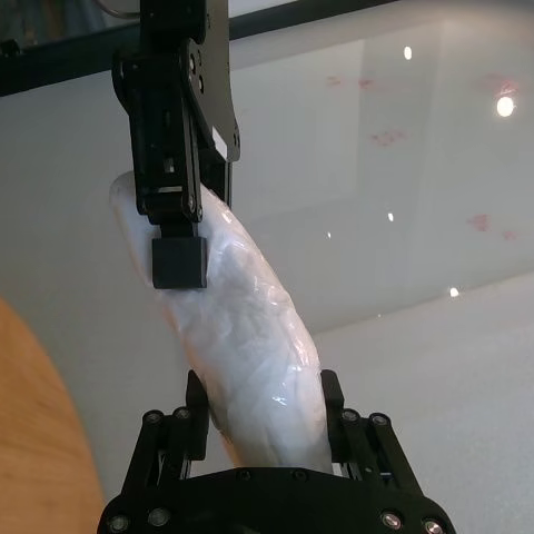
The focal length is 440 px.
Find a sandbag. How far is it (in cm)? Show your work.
Pixel: (235, 323)
Endpoints: (182, 345), (287, 292)
Apparent size = sqrt((287 - 182)**2 + (345 - 292)**2) = 118 px
Physical size ~ 4.3 cm
Depth = focal length * physical size / apparent size = 440 * 4.3 / 118 = 16.0 cm
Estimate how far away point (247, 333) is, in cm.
15.0
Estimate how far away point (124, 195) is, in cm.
15.7
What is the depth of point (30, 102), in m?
1.909
